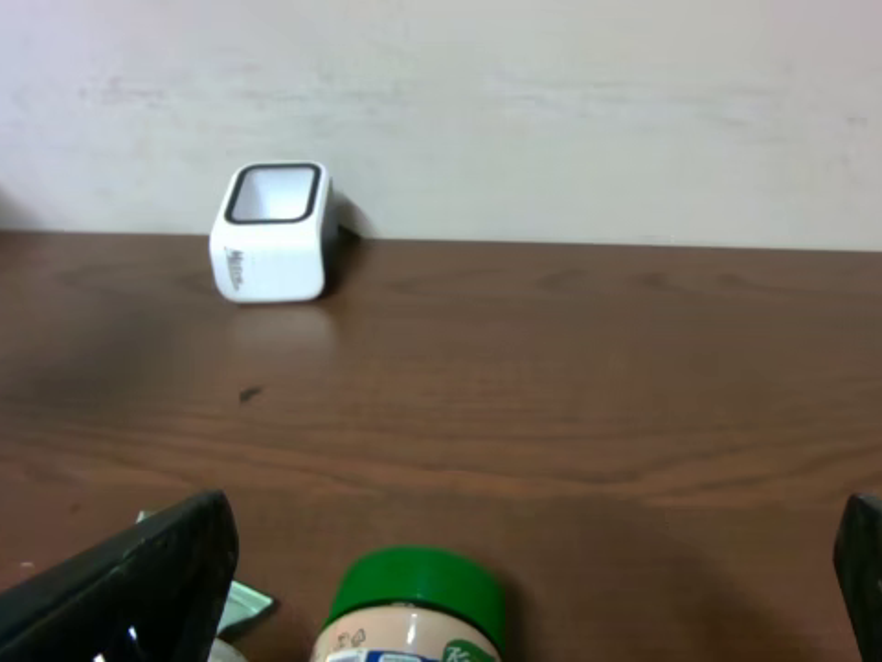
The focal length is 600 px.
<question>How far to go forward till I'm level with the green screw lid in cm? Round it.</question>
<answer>About 8 centimetres, forward only.</answer>
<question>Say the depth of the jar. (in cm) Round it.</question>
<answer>About 19 centimetres from the camera.</answer>
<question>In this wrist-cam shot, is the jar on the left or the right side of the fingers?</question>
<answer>Confirmed: left.</answer>
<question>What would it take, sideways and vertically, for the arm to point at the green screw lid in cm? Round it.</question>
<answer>Adjust 4 centimetres left and 9 centimetres down.</answer>
